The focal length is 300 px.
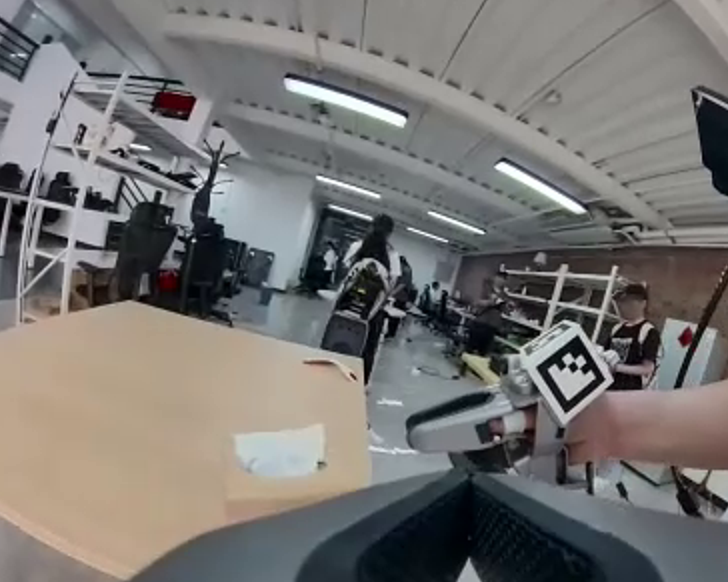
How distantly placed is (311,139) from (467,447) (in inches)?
206.95

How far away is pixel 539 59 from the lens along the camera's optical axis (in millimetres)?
1621

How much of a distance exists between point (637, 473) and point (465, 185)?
4.378 meters

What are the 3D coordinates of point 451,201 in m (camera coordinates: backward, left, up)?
(-5.047, -1.436, 1.597)

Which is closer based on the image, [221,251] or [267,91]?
[221,251]

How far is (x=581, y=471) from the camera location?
219mm

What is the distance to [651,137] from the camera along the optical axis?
161.4 cm

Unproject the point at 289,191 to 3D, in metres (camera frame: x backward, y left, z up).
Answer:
(-5.840, 1.442, 1.861)

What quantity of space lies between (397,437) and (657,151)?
3241 mm

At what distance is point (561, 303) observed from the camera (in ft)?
11.756

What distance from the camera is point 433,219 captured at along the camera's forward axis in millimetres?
5330

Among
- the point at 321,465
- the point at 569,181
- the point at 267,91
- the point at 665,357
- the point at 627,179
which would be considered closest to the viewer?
the point at 321,465

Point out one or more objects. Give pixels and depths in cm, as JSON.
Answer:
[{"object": "box", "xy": [295, 495], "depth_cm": 32.4}]

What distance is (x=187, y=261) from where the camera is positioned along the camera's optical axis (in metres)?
2.478

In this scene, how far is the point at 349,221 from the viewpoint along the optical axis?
5.674 m

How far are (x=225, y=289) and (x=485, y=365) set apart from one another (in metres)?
3.177

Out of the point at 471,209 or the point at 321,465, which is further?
the point at 471,209

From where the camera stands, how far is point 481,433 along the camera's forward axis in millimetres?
233
